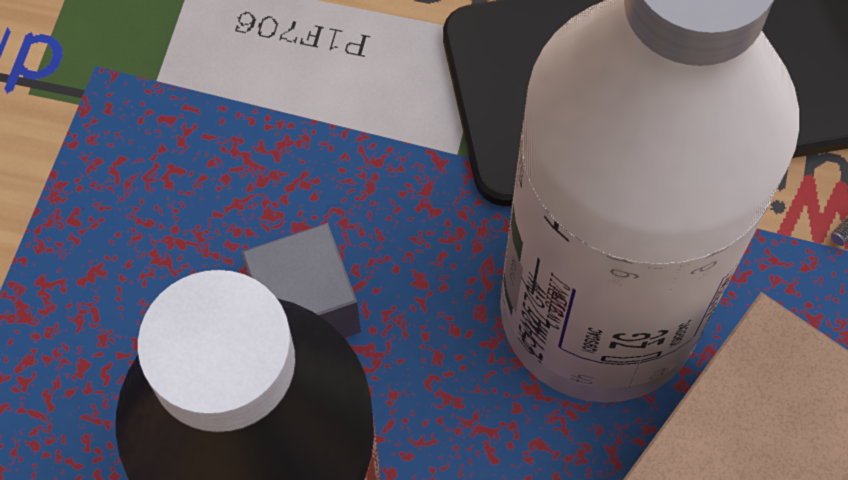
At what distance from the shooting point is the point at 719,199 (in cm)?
32.7

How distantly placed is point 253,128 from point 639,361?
0.528 feet

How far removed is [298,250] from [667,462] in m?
0.134

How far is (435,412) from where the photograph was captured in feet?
1.479

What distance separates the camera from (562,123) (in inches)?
13.00

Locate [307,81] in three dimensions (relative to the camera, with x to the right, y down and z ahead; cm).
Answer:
(-4.1, -5.5, 49.9)

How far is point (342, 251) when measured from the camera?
1.552 feet

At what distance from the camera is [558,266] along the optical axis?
37.3cm

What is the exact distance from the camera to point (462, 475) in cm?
44.3

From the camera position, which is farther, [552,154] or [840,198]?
[840,198]

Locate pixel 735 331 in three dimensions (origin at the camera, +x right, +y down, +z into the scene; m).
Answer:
(0.085, 0.025, 0.391)

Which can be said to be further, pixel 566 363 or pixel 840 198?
pixel 840 198

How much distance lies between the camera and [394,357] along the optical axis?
0.458 metres

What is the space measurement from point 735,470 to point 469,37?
19.0 cm

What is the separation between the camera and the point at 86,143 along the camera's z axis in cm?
48.9

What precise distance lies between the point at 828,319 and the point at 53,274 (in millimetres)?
254

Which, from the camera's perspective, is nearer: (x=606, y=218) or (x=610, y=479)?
(x=606, y=218)
